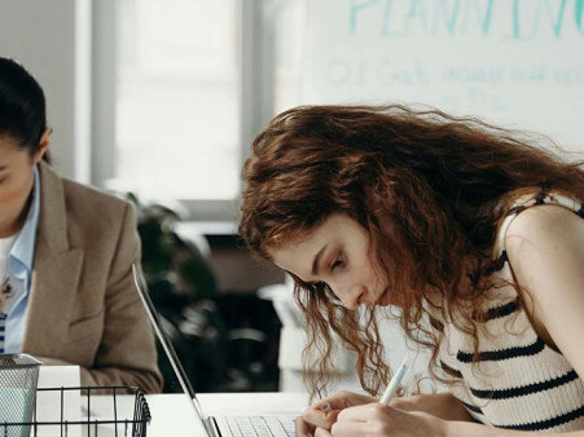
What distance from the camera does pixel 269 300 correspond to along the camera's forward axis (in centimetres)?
399

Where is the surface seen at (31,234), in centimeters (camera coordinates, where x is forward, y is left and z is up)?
(205, 47, -3)

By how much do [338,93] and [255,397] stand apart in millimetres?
1456

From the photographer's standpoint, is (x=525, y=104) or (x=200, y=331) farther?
(x=200, y=331)

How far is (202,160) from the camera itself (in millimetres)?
4130

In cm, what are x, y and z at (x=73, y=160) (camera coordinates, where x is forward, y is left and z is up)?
(364, 71, 19)

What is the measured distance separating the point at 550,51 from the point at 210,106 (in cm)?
146

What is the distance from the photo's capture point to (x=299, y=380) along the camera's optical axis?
3.00 m

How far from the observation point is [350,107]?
143cm

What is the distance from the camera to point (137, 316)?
2107mm

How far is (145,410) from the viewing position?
127cm

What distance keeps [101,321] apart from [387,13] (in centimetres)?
139

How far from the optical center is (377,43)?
309 cm

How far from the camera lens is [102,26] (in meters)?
4.05

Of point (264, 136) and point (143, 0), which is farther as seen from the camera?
point (143, 0)

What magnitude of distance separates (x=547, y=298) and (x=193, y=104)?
3004mm

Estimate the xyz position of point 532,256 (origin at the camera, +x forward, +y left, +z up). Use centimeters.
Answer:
(126, -26, -4)

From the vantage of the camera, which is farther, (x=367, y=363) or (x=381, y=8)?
(x=381, y=8)

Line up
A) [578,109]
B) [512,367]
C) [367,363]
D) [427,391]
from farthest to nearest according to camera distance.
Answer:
[578,109]
[427,391]
[367,363]
[512,367]

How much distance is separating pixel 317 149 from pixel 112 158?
9.18 ft

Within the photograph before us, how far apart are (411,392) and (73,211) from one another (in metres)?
0.71

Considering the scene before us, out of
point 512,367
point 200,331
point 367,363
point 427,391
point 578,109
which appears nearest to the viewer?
point 512,367

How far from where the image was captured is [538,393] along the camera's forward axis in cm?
132
